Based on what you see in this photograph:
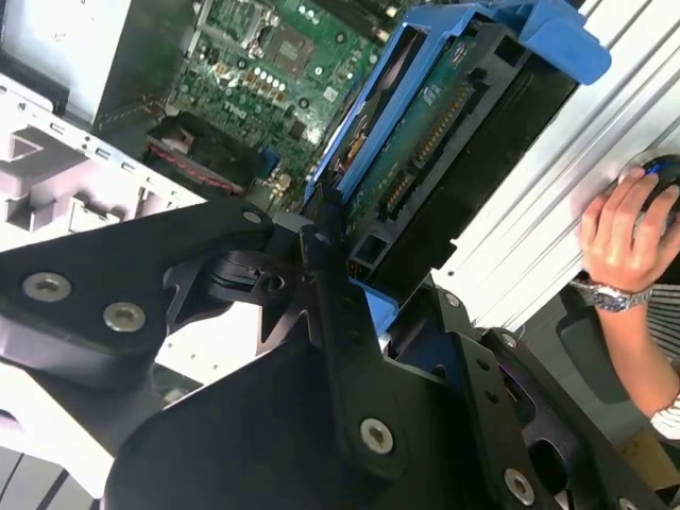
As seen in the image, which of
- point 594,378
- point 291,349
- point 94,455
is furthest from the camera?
point 594,378

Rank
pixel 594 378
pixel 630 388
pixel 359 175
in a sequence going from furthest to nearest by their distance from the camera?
pixel 594 378
pixel 630 388
pixel 359 175

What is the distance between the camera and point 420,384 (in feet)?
0.30

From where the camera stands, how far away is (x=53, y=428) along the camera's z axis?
0.07 m

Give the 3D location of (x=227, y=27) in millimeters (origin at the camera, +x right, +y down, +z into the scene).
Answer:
(-112, -227, 423)

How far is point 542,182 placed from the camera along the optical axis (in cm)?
49.9

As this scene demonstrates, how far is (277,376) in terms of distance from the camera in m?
0.08

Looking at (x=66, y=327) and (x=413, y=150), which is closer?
(x=66, y=327)

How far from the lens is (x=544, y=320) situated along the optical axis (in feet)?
5.35

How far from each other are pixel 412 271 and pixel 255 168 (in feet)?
1.05

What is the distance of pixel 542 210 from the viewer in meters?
0.52

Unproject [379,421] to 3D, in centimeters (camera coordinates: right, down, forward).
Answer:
(0.7, 2.8, 6.9)

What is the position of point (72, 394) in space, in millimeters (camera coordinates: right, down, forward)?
(-41, 22, 65)

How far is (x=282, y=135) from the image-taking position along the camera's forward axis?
0.47 meters

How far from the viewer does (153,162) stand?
345 millimetres

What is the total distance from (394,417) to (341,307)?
27 millimetres

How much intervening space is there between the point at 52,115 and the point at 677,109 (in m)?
0.60

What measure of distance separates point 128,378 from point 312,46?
0.43 meters

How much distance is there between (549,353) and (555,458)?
73.36 inches

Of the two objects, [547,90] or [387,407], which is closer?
[387,407]

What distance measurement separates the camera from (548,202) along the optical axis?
510 millimetres

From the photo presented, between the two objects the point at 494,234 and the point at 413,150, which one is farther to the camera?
the point at 494,234

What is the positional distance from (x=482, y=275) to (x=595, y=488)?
506 mm
